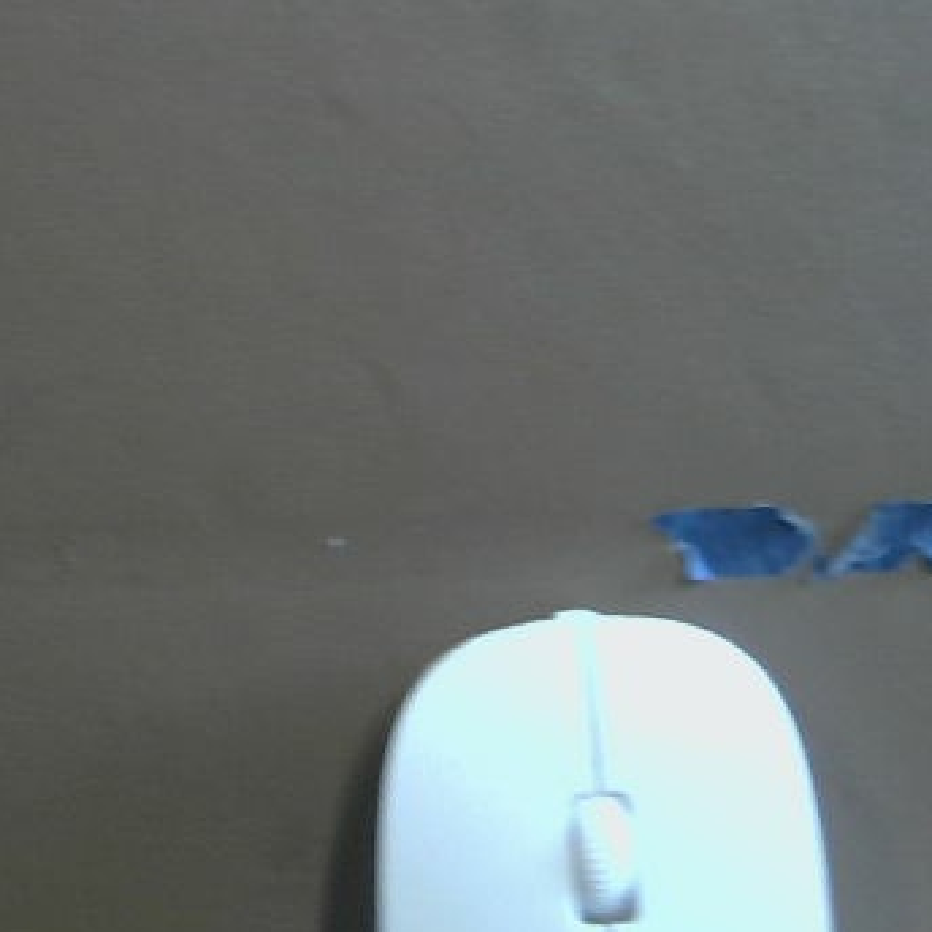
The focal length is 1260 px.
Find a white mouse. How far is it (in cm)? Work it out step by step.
Pixel: (594, 784)
Edge pixels: (383, 778), (808, 778)
Size in the image = 808 - 383 = 425 px
Physical size ≈ 5.4 cm
Depth = focal length × physical size / size in the image = 1260 × 5.4 / 425 = 16.0 cm
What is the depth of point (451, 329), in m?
0.175
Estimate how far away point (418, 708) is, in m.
0.163
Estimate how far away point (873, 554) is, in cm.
17.7
